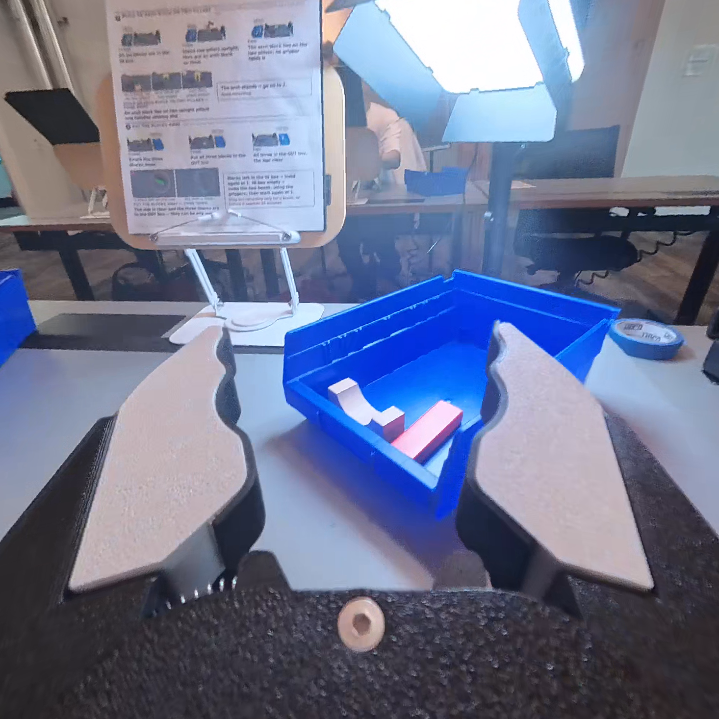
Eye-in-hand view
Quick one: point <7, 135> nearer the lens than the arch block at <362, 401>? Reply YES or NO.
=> NO
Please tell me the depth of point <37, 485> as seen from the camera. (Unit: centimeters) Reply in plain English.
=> It's roughly 37.0 centimeters from the lens.
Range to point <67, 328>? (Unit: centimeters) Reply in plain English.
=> Its depth is about 68.5 centimeters.
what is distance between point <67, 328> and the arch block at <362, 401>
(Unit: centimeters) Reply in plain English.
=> I get 57.5 centimeters.
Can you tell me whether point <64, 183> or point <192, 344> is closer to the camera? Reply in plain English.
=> Looks like point <192, 344>.
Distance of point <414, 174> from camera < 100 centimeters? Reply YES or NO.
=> NO
